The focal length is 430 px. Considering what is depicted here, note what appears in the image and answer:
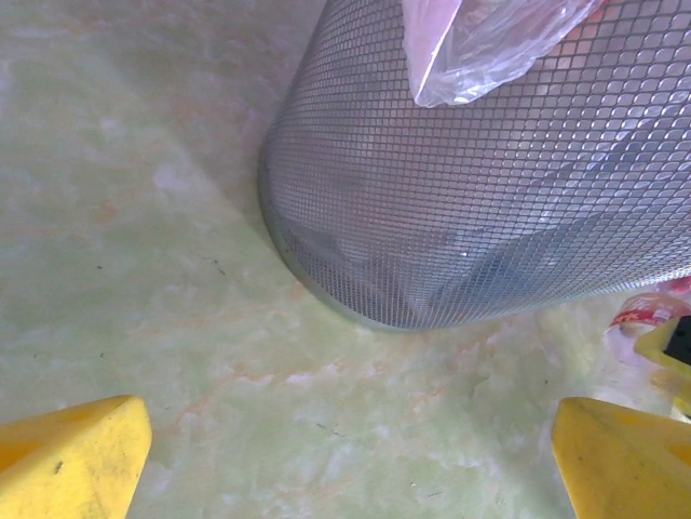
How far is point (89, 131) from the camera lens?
252mm

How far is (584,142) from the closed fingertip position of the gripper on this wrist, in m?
0.121

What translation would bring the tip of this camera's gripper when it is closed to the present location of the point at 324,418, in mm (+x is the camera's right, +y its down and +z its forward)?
(-14, 69, 168)

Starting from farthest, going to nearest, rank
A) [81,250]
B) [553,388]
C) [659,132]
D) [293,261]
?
1. [553,388]
2. [293,261]
3. [81,250]
4. [659,132]

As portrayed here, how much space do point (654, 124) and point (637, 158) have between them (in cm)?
1.2

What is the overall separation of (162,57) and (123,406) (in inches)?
11.06

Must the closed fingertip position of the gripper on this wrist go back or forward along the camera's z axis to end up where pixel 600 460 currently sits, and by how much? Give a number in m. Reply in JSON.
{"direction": "back", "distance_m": 0.017}

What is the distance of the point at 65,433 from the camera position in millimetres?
71

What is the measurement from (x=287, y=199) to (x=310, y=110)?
0.191ft

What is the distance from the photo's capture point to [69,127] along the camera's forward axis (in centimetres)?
24.8

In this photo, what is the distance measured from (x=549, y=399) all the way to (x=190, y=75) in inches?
15.18

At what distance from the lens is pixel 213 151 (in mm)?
288

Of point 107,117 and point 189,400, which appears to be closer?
point 189,400

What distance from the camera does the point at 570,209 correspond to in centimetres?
16.4

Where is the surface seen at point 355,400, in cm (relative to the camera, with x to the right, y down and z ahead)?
(0.7, 9.2, 27.7)

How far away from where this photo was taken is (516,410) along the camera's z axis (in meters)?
0.341

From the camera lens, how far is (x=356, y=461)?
264mm

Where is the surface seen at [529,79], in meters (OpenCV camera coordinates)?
(0.064, -0.062, 0.146)

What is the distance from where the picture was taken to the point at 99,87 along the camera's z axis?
26.4cm

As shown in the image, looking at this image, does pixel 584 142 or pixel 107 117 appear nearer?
pixel 584 142

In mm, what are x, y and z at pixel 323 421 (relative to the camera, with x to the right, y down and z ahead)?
(-14, 100, 262)

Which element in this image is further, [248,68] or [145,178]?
[248,68]

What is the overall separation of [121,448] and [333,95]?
176 millimetres

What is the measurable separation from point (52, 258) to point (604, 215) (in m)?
0.261

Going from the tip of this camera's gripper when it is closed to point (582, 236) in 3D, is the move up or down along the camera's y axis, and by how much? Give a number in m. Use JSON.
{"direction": "up", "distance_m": 0.039}

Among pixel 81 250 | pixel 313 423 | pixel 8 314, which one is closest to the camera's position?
pixel 8 314

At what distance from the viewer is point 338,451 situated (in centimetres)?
26.0
